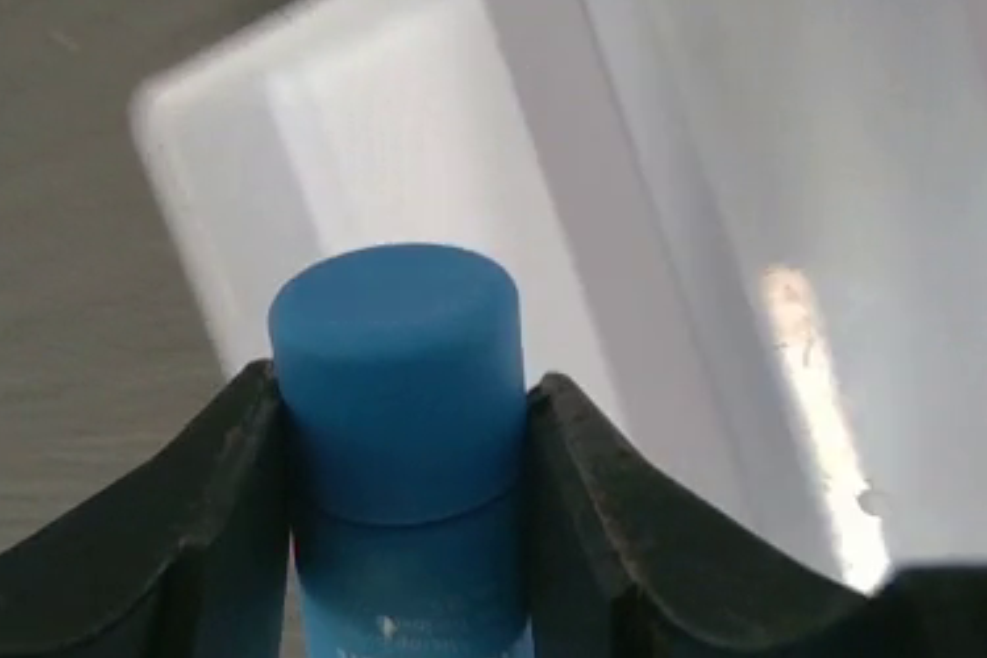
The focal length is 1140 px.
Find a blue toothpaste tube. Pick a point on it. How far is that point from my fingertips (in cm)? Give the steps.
Where the fingertips would meet: at (405, 389), depth ≈ 14.9 cm
Blue toothpaste tube: at (390, 317), depth ≈ 12.5 cm
Forward = object depth − fingertip depth = 12.5 − 14.9 = -2.4 cm
Right of the fingertips ≈ -0.1 cm
Down from the fingertips ≈ -1.1 cm
Total distance = √(forward² + right² + down²) = √((-2.4)² + (-0.1)² + (-1.1)²) = 2.6 cm
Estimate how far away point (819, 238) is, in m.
0.221
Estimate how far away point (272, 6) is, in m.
0.304
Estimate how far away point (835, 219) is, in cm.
21.8
